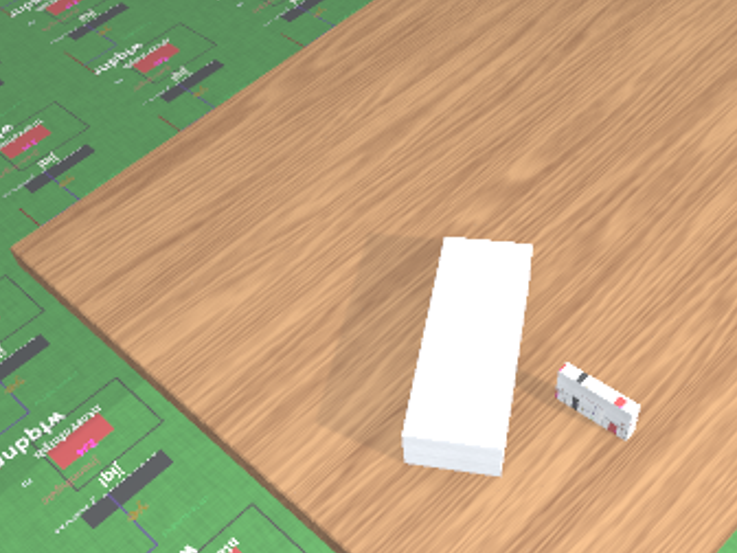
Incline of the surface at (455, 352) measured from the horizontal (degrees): 0
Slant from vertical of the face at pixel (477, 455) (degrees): 2
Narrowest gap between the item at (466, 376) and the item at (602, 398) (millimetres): 36
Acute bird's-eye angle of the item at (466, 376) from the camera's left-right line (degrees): 78
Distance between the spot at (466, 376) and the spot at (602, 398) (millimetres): 112
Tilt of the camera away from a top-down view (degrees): 41
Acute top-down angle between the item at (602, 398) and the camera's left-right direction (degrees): 41
